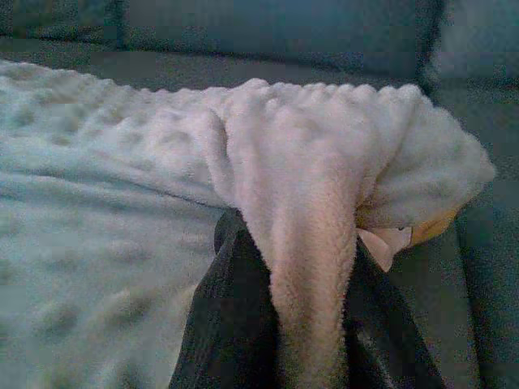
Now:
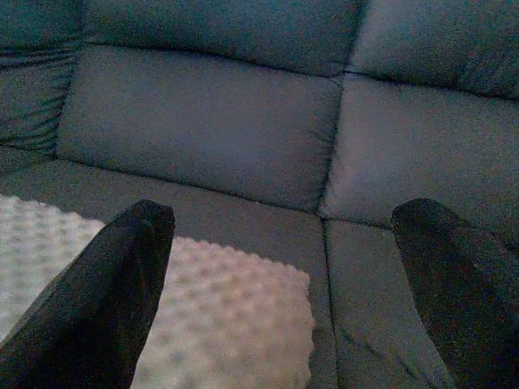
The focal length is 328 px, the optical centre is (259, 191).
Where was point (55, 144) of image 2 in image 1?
[121, 34]
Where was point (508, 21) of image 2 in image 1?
out of view
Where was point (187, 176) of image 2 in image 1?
[259, 48]
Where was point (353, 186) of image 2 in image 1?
[474, 33]
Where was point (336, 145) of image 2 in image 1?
out of view
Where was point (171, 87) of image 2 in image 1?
out of view
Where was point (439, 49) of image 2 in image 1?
out of view
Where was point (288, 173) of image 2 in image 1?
[381, 29]
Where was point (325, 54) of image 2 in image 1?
out of view
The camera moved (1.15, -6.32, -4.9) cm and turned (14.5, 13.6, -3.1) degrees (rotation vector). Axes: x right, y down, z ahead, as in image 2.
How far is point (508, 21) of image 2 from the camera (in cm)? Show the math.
Same point in image 1: out of view, so can't triangulate
Estimated depth: about 48.8 cm
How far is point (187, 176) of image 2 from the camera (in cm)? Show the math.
Same point in image 1: (259, 48)
Lens distortion: small
Corrected for the turn = (259, 48) rotated by (-14.5, -13.6, 3.1) degrees = (188, 135)
Disparity in y = 135 - 176 = -41 px
Pixels from centre = 135 - 191 = -56 px
Depth = (focal length * move down - pixels from centre * move ahead) / disparity = (328 * (-6.32) - (-56) * (-4.9)) / (-41) = (-2072.96 - 274.4) / (-41) = -2347.36 / (-41) = 57.3 cm
